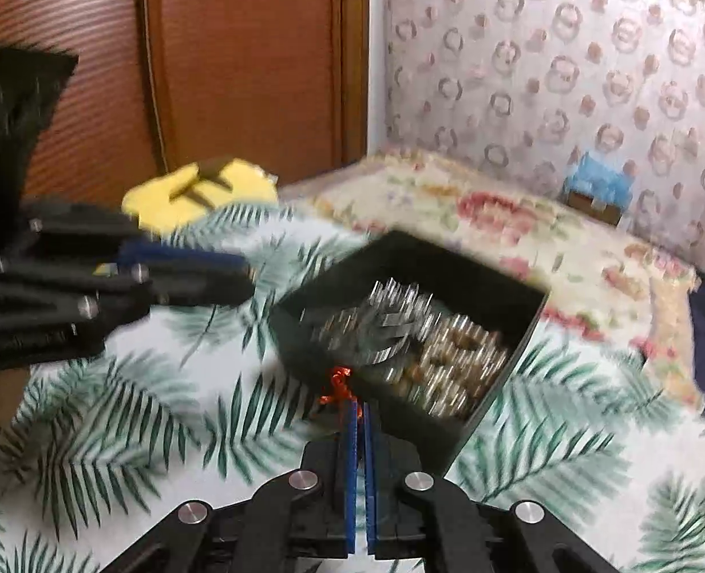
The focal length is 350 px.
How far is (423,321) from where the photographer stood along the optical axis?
0.240 metres

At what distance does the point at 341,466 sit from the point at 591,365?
0.743 ft

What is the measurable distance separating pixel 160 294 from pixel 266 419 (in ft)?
0.388

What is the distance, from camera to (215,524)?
60mm

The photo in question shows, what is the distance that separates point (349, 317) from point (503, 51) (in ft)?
6.549

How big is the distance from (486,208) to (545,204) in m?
0.270

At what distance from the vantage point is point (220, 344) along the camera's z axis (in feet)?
0.835

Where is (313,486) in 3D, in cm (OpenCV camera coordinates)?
(-0.9, 4.7, 7.4)

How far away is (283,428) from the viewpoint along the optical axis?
19.7cm

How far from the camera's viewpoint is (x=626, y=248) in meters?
0.926

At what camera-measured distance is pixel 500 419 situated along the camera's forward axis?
19.4 cm

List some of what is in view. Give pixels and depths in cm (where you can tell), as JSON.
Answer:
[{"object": "red cord", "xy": [337, 387]}, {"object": "wooden wardrobe door", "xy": [248, 52], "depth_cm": 85.5}, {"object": "box", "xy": [419, 433], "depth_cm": 15.2}]

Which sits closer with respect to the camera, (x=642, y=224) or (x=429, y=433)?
(x=429, y=433)

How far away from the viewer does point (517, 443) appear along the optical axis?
0.179 m

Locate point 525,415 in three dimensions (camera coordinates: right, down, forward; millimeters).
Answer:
(110, 80, 194)

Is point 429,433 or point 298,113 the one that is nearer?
point 429,433

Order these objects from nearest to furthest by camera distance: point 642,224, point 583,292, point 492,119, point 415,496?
point 415,496
point 583,292
point 642,224
point 492,119

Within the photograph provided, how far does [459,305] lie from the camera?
25.2 cm
